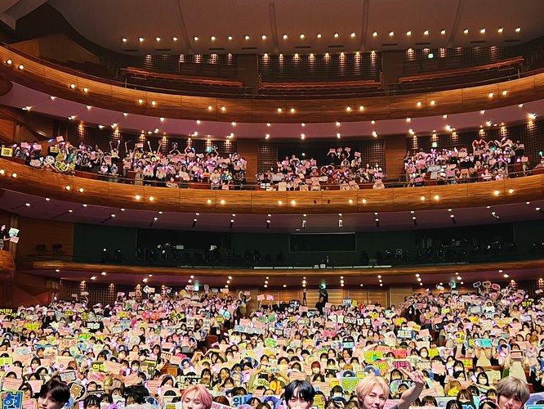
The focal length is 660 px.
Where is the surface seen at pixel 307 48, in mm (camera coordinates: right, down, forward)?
(1968, -8510, 36429)

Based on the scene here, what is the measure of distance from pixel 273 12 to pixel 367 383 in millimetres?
29939

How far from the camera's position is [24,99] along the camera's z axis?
29.4 m

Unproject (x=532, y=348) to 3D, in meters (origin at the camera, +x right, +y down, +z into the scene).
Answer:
(5.78, 3.19, 14.41)

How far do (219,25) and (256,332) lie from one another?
20.1m

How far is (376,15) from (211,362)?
23832 mm

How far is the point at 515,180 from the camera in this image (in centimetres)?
2799

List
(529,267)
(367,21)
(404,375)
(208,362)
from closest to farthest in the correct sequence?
(404,375), (208,362), (529,267), (367,21)

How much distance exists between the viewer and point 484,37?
34.5 m

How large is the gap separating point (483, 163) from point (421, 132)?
446 cm

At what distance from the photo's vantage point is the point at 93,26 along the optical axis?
1349 inches

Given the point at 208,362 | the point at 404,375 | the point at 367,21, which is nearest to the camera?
the point at 404,375

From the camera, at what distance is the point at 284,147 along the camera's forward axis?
3541 centimetres

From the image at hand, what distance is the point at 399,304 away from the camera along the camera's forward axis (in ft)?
104

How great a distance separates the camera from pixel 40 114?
104 ft

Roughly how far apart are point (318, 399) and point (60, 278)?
23220mm

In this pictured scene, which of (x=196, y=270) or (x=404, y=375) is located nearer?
(x=404, y=375)

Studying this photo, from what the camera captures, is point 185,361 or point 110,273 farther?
point 110,273

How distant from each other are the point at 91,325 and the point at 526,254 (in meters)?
19.6

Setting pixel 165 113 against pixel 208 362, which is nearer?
pixel 208 362

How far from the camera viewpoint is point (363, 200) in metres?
30.2

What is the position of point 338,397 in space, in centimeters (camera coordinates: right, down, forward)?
(90, 260, 885)

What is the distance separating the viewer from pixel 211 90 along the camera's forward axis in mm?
34323
